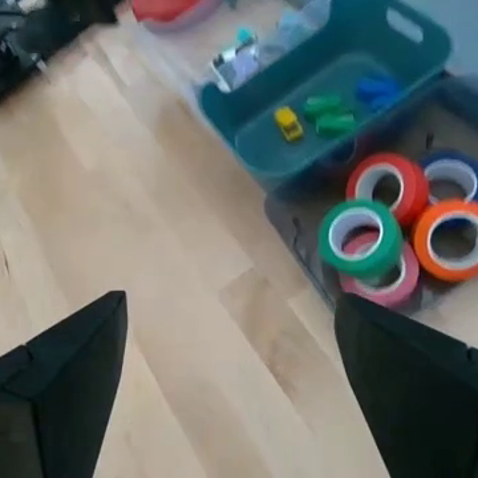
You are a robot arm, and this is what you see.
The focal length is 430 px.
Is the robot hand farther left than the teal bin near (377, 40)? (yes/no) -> yes
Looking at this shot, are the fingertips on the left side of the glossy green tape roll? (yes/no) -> yes
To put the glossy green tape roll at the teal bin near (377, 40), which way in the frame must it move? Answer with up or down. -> up
